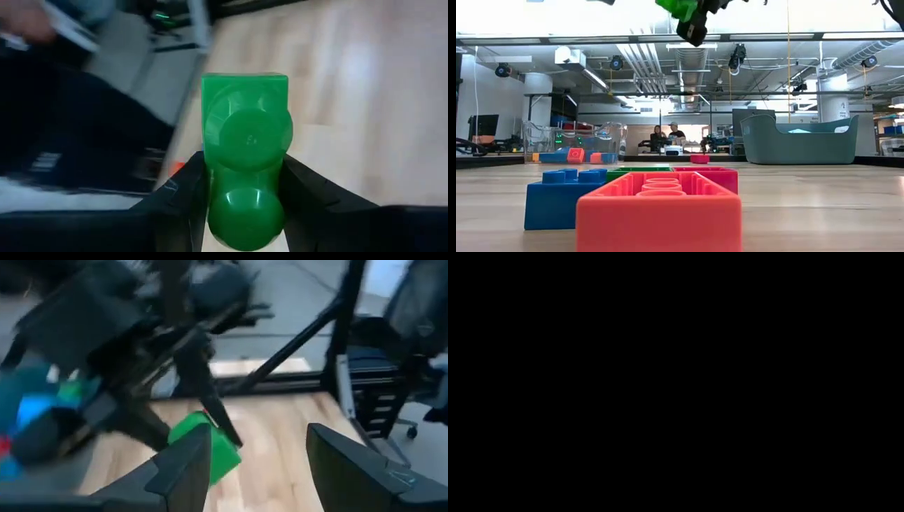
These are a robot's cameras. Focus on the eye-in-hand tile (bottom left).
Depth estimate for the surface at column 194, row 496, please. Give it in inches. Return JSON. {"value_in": 3.2}
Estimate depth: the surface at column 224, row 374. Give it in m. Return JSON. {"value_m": 0.806}
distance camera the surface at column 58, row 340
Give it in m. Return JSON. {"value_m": 0.142}
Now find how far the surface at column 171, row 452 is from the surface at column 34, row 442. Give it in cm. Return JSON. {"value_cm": 13.9}
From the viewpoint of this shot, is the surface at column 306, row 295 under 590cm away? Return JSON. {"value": true}
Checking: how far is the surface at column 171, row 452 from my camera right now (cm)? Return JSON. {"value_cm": 8.1}
